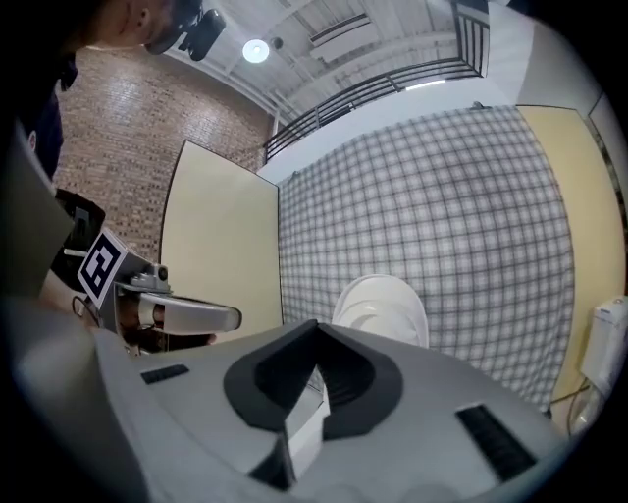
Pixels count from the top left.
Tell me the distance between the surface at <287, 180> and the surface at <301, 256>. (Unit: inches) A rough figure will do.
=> 27 inches
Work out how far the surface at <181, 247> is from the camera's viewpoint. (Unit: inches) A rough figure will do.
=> 25 inches
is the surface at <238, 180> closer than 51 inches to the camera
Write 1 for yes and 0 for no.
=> 1
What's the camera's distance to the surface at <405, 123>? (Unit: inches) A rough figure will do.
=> 22 inches
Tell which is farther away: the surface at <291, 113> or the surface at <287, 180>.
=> The surface at <291, 113>
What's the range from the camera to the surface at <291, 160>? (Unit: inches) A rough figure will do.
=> 77 inches
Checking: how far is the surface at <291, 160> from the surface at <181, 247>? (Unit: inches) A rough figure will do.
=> 74 inches
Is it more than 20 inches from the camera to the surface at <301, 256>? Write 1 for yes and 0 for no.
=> 1
